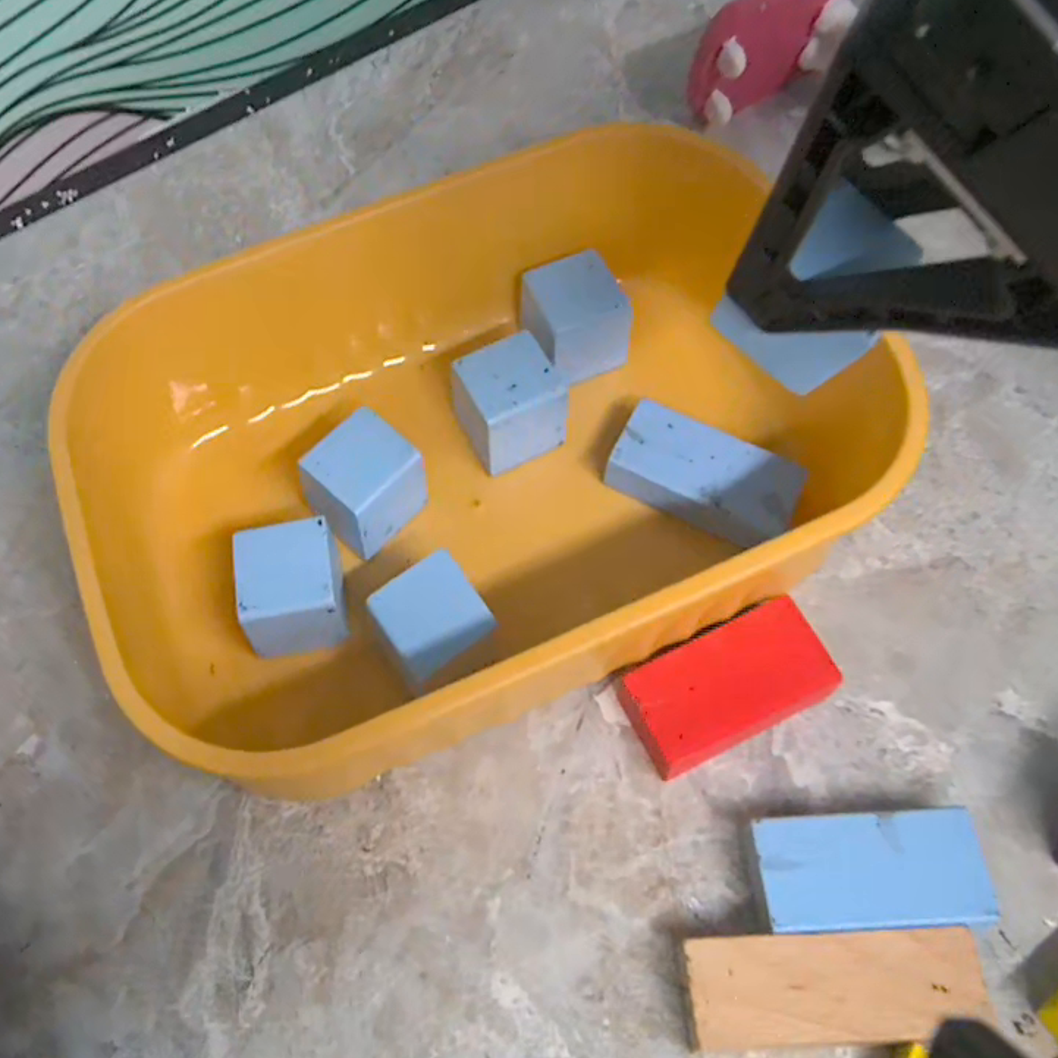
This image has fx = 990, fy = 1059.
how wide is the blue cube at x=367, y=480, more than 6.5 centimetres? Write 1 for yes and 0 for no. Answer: 0
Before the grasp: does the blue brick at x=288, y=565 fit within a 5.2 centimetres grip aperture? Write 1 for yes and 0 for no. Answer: 1
